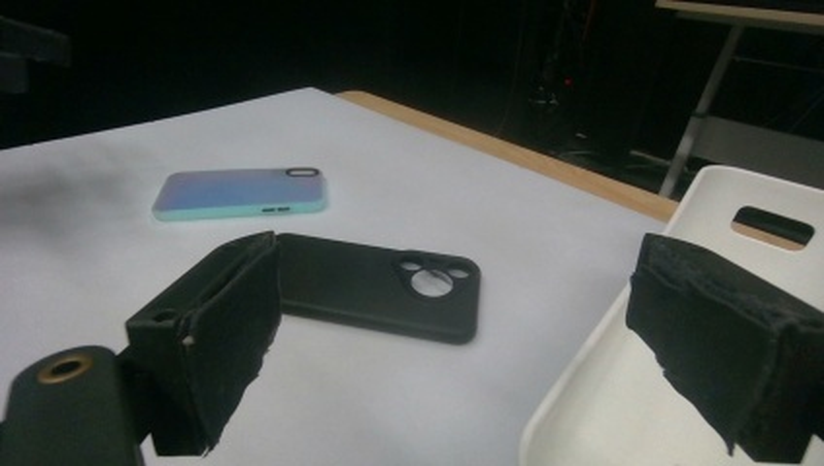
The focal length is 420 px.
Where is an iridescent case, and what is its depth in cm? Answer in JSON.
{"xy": [241, 193], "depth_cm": 38.4}
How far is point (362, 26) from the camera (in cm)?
142.1
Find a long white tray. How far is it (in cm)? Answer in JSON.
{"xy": [620, 389], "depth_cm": 23.7}
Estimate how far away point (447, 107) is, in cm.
168.5
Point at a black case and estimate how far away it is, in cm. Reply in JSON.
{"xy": [379, 284], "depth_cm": 29.0}
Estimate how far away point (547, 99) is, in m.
1.82
